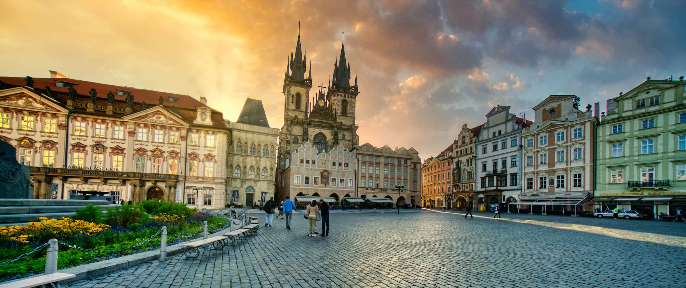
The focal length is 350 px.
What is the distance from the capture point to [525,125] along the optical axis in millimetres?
53406

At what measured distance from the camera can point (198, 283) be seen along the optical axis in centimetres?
667

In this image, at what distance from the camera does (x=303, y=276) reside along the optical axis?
724cm

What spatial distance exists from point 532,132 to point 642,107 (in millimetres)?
12596

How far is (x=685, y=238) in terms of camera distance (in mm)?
15242

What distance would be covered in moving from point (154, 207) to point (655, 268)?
18991mm

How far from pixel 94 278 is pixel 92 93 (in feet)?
135

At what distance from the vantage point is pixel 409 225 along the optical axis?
68.6ft

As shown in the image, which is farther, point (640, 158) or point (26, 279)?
point (640, 158)

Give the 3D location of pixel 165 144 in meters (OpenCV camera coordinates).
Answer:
(-21.48, 0.10, 41.78)

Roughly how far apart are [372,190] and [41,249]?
59738 millimetres

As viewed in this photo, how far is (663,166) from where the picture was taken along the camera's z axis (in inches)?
1395

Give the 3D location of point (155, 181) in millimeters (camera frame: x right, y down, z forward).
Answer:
(-21963, 4340, 40438)

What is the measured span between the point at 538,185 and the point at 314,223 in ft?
140

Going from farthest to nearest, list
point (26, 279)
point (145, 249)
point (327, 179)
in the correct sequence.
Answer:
point (327, 179)
point (145, 249)
point (26, 279)

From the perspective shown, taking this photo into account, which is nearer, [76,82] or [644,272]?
[644,272]

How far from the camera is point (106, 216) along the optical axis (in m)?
12.6

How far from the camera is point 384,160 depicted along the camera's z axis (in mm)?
68125

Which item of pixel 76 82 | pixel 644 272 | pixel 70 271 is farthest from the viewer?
pixel 76 82

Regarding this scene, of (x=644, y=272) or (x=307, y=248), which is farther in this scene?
(x=307, y=248)

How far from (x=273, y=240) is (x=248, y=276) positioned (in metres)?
6.04

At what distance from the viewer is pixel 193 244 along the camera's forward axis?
29.1ft

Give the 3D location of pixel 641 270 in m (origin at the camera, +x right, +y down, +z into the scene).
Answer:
(7.15, 3.02, 8.27)
